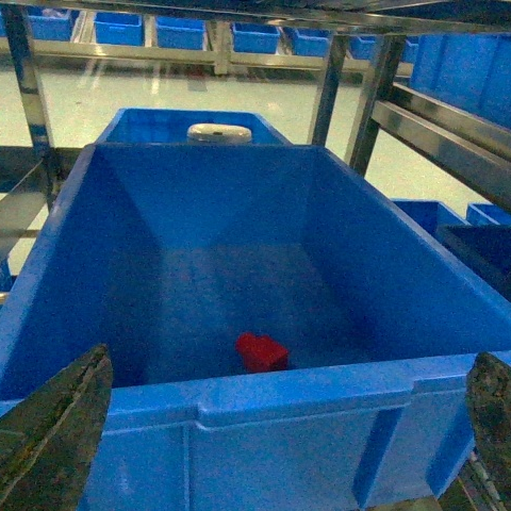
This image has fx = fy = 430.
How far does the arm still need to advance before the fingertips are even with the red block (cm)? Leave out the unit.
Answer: 27.7
